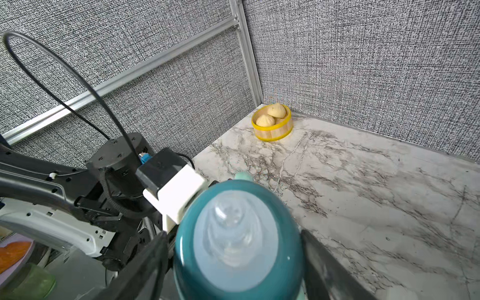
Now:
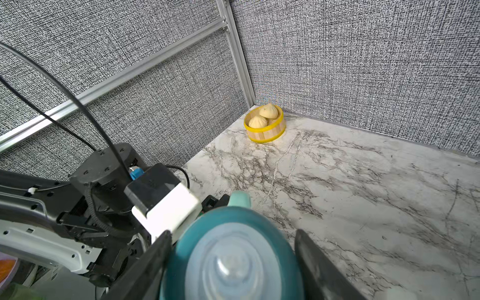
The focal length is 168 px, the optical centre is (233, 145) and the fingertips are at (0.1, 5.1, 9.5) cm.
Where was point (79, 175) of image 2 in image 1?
[94, 161]
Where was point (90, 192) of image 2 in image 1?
[105, 176]
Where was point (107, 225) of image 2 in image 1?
[120, 206]
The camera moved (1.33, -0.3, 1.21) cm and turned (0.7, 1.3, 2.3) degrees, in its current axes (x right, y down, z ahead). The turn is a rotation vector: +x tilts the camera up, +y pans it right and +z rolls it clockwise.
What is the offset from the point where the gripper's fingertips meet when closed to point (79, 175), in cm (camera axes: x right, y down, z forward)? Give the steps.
Match in image 1: (94, 161)
Lens distortion: small
Corrected for the turn = (94, 161) rotated by (-0.7, -1.3, -2.3) degrees = (88, 169)
Parallax in x = 88 - 79 = 9 px, too small to triangulate
Depth ≈ 19.6 cm
Right of the camera ≈ -18.0 cm
Down from the camera ≈ 3.3 cm
Offset = (right, down, depth) - fingertips = (-18.0, 3.3, 19.6) - (0.1, 5.1, 9.5) = (-18.1, -1.8, 10.1) cm
Would the fingertips close on that exact spot? no
